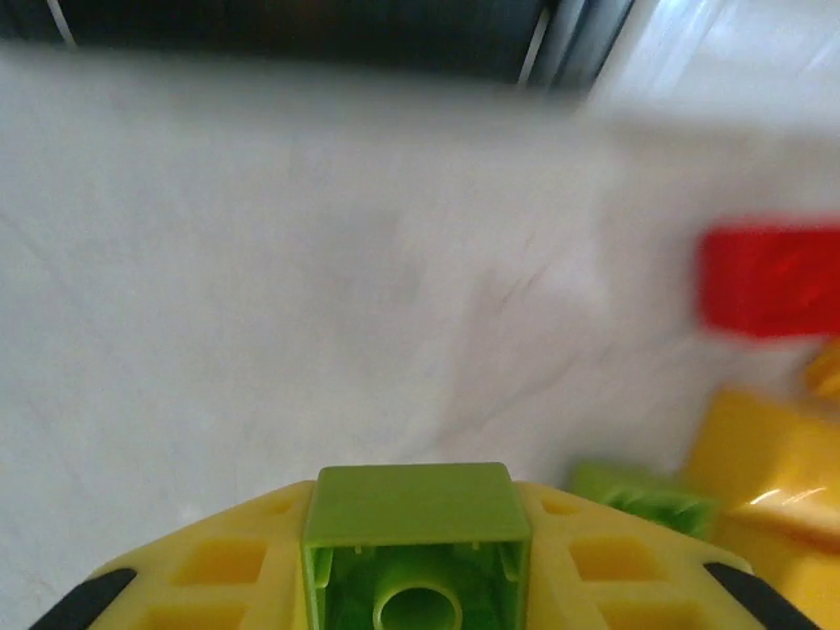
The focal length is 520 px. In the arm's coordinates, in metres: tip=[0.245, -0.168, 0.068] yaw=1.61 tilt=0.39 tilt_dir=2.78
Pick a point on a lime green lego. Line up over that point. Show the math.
Lime green lego: pixel (418, 532)
Going straight down, the gripper lands at: (416, 511)
Offset right in the image ≈ -0.003 m
Offset up in the image ≈ 0.007 m (as if seen from straight overhead; perspective puts the point's pixel below the landing spot)
Image right, in the arm's axes = (cos(yaw), sin(yaw)) = (cos(1.61), sin(1.61)) = (-0.039, 0.999)
Image up, in the arm's axes = (-sin(yaw), cos(yaw)) = (-0.999, -0.039)
Move = offset right × image right + offset up × image up = -0.003 × (-0.039, 0.999) + 0.007 × (-0.999, -0.039) = (-0.007, -0.003) m
Goal = tip + move = (0.245, -0.168) + (-0.007, -0.003) = (0.238, -0.171) m
Length of the move = √((-0.007)² + (-0.003)²) = 0.008 m
Lined up before the move (within 0.02 m)? 0.008 < 0.02, so yes
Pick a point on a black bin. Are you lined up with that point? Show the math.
Black bin: pixel (290, 32)
Going straight down, the gripper lands at: (416, 511)
Offset right in the image ≈ -0.021 m
Offset up in the image ≈ 0.089 m
Image right, in the arm's axes = (cos(yaw), sin(yaw)) = (cos(1.61), sin(1.61)) = (-0.039, 0.999)
Image up, in the arm's axes = (-sin(yaw), cos(yaw)) = (-0.999, -0.039)
Move = offset right × image right + offset up × image up = -0.021 × (-0.039, 0.999) + 0.089 × (-0.999, -0.039) = (-0.088, -0.024) m
Goal = tip + move = (0.245, -0.168) + (-0.088, -0.024) = (0.157, -0.192) m
Length of the move = √((-0.088)² + (-0.024)²) = 0.091 m
Lined up (within 0.02 m)? 0.091 ≥ 0.02, so no
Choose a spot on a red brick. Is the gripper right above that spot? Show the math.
Red brick: pixel (768, 278)
Going straight down, the gripper lands at: (416, 511)
Offset right in the image ≈ 0.098 m
Offset up in the image ≈ 0.040 m
Image right, in the arm's axes = (cos(yaw), sin(yaw)) = (cos(1.61), sin(1.61)) = (-0.039, 0.999)
Image up, in the arm's axes = (-sin(yaw), cos(yaw)) = (-0.999, -0.039)
Move = offset right × image right + offset up × image up = 0.098 × (-0.039, 0.999) + 0.040 × (-0.999, -0.039) = (-0.044, 0.096) m
Goal = tip + move = (0.245, -0.168) + (-0.044, 0.096) = (0.201, -0.072) m
Length of the move = √((-0.044)² + 0.096²) = 0.106 m
Lined up (within 0.02 m)? 0.106 ≥ 0.02, so no
